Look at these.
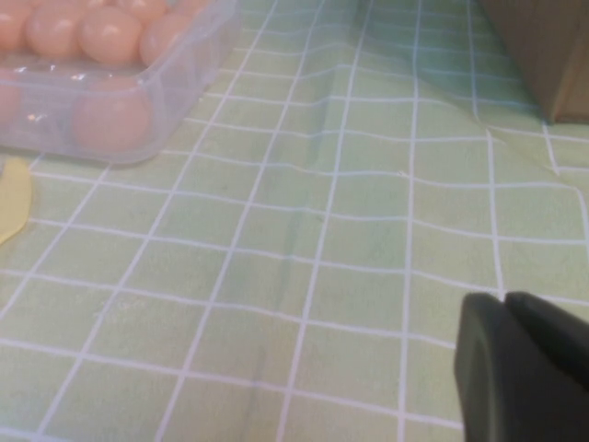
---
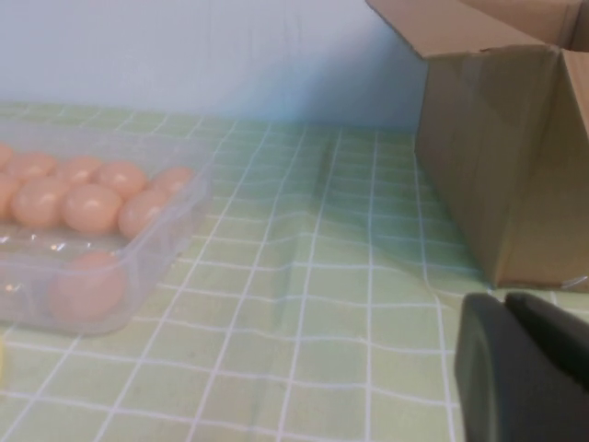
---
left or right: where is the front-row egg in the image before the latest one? Left.
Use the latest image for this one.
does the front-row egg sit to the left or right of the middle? Left.
